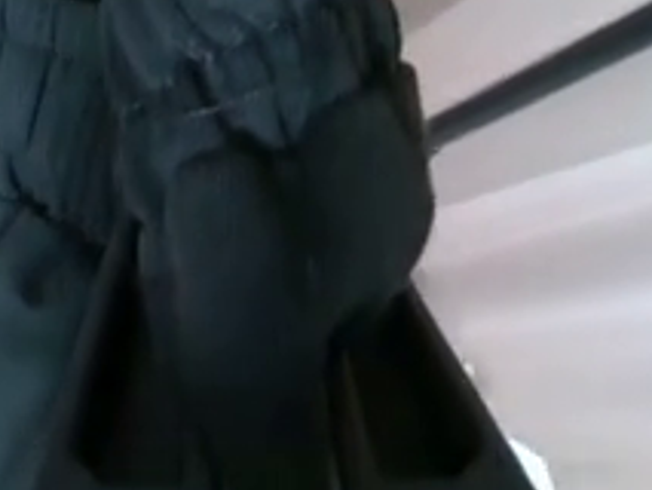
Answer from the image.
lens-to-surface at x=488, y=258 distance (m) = 1.4
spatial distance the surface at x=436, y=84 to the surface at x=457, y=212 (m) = 0.2
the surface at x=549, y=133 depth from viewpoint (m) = 1.2
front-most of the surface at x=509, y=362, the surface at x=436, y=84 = surface at x=436, y=84
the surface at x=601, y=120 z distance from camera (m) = 1.1
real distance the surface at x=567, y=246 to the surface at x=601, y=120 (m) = 0.2
